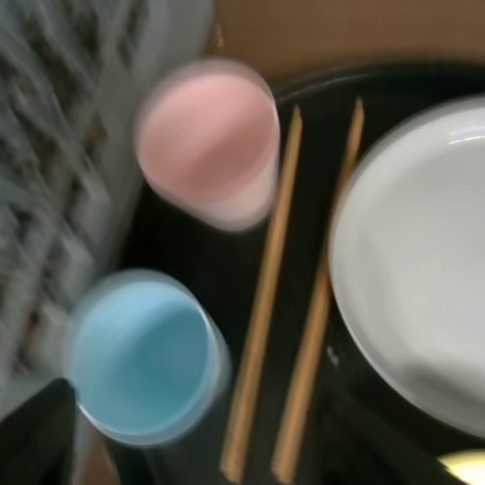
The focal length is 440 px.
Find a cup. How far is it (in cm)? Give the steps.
Position in the image: (146, 349)
Endpoints: (89, 292), (193, 426)
Size in the image = sqrt((193 - 89)**2 + (426 - 292)**2) = 170 px
Real size ~ 8.5 cm
Distance from the camera = focal length * real size / size in the image = 440 * 8.5 / 170 = 22.0 cm
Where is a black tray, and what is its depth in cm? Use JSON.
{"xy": [212, 257], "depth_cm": 30.4}
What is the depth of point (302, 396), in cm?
26.2
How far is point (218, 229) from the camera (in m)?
0.307
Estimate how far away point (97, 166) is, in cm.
26.1
